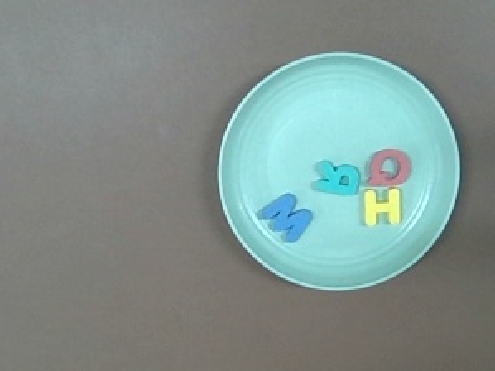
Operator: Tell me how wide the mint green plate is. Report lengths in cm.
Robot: 19.8 centimeters
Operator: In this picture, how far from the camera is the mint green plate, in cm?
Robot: 54.2 centimeters
